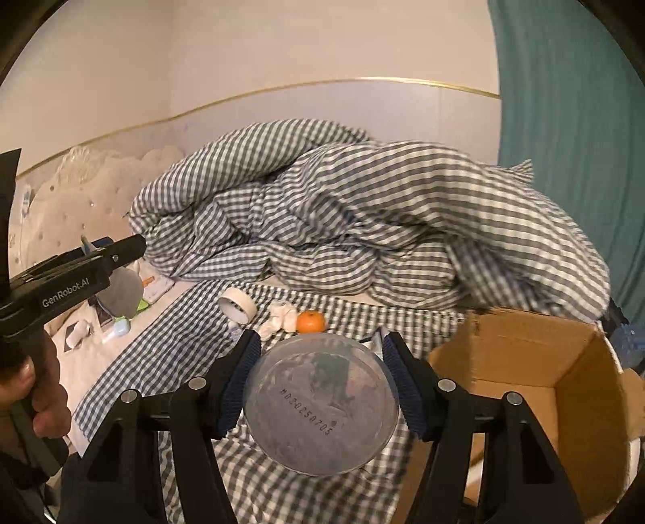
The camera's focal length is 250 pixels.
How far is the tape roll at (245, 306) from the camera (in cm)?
50.0
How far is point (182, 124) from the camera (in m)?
1.35
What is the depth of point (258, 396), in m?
0.09
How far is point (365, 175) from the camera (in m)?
0.40
